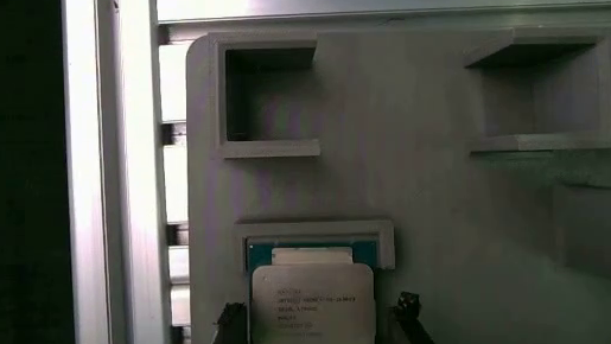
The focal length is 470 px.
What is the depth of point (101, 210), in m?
0.185
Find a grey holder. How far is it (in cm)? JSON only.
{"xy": [549, 93], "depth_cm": 17.2}
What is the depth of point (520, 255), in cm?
18.2
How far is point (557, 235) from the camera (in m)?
0.181
